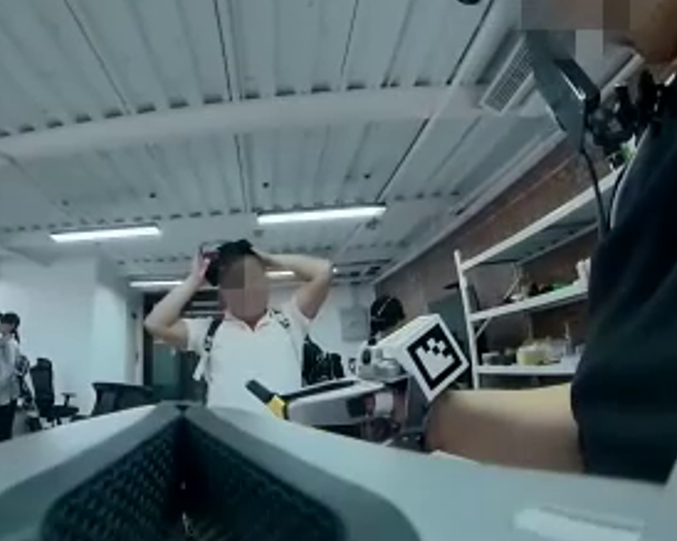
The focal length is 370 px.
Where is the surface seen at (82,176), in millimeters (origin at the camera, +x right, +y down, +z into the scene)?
(-2291, -853, 2779)

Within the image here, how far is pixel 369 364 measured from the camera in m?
0.458

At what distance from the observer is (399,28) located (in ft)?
6.427

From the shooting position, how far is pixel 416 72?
7.830 ft

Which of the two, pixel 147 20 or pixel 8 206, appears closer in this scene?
pixel 147 20

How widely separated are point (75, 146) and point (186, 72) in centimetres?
101.5

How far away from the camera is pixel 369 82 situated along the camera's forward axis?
2.394 m

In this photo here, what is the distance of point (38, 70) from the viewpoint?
1478 mm

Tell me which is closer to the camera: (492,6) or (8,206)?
(492,6)

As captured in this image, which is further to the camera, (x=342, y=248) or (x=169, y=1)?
(x=342, y=248)

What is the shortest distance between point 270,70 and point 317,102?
15.93 inches

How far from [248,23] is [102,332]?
12.983ft

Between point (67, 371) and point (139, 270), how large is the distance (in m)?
1.605

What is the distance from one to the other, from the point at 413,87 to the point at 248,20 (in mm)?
1277

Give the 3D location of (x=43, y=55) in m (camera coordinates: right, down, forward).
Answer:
(-1.544, -1.216, 1.394)

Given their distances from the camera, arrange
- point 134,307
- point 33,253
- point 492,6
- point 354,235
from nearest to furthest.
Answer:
point 492,6 → point 33,253 → point 134,307 → point 354,235

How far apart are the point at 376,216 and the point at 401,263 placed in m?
1.552

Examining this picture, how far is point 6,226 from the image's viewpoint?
3.355m

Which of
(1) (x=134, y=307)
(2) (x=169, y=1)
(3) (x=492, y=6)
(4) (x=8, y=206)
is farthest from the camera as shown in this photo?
(1) (x=134, y=307)

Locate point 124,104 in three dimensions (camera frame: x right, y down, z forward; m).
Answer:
(-1.345, -1.109, 2.017)

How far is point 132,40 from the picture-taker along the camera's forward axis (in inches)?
60.91

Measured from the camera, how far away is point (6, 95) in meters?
1.545

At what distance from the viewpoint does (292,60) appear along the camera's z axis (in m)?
2.041
